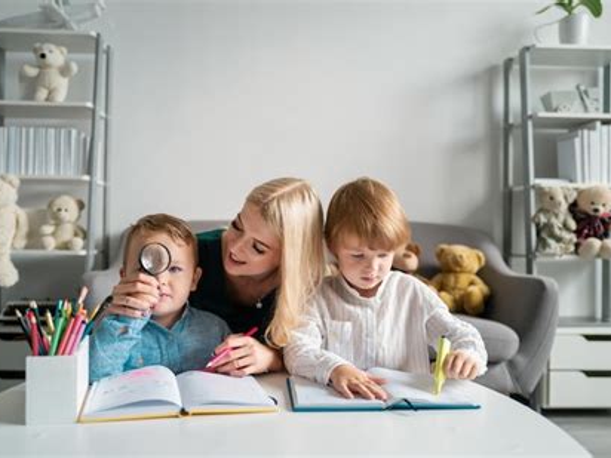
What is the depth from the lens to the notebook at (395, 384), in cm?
90.2
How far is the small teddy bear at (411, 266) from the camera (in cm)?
257.2
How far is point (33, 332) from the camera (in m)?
0.830
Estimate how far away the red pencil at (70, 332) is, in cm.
83.6
